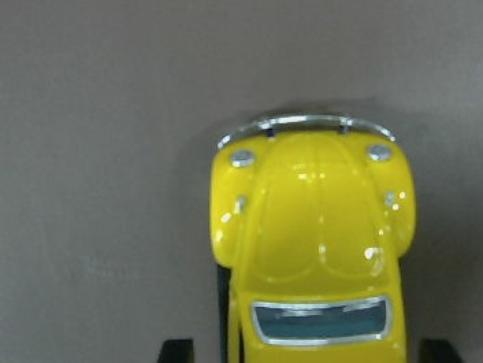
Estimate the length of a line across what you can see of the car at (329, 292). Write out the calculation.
Real size ≈ 4.5 cm
Edge pixels: (219, 292), (401, 292)
Size in pixels = 401 - 219 = 182 px
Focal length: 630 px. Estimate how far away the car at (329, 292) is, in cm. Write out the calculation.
Depth = focal length * real size / size in pixels = 630 * 4.5 / 182 = 15.6 cm
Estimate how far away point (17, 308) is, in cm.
16.9
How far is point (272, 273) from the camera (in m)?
0.143
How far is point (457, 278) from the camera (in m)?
0.172
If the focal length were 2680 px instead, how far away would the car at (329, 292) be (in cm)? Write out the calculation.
Depth = focal length * real size / size in pixels = 2680 * 4.5 / 182 = 66.3 cm
